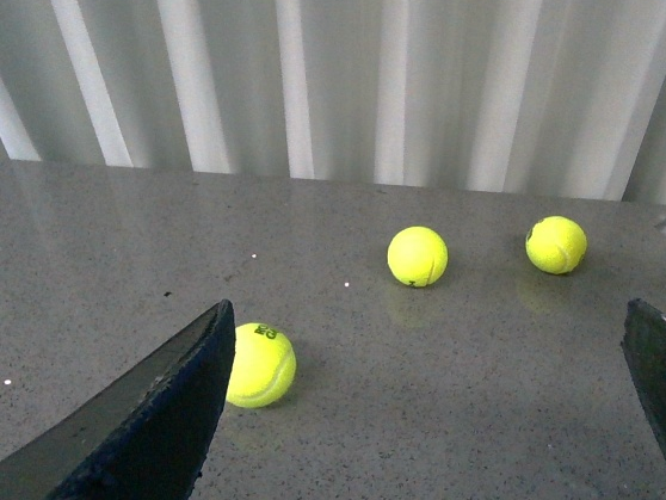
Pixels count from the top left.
Input: By how much, and which way, is the ball seen at <264, 368> off to the side of the gripper? Give it in mm.
Output: Maybe 99 millimeters to the left.
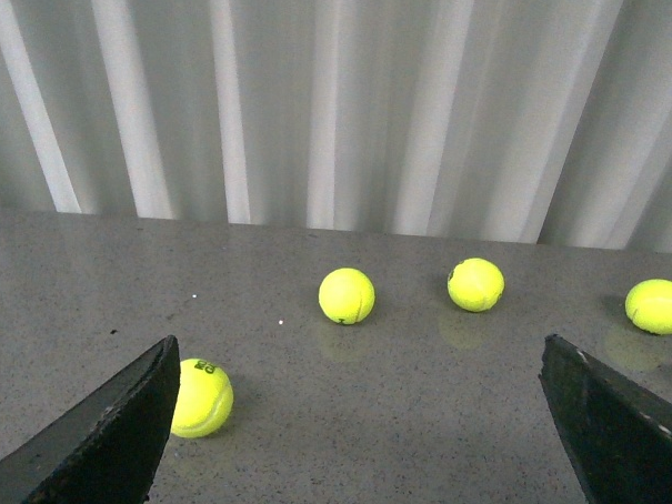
Input: By how much, and which way, is the ball seen at <203, 404> off to the side of the gripper? Give it in mm.
Output: Maybe 101 millimeters to the left.
